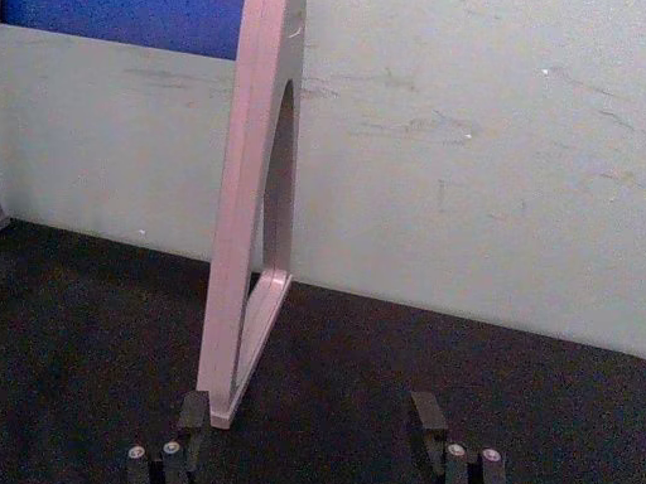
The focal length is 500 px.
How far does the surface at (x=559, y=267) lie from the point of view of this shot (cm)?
Depth: 40.8 centimetres.
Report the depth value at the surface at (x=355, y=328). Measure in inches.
The camera is 15.6 inches from the surface at (x=355, y=328).
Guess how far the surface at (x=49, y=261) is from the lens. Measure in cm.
Depth: 41.1 centimetres.
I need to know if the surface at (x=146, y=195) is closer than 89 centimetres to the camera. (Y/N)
Y
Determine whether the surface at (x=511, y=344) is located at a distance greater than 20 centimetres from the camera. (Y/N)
Y
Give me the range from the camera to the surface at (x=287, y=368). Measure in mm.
Maybe 346 millimetres.
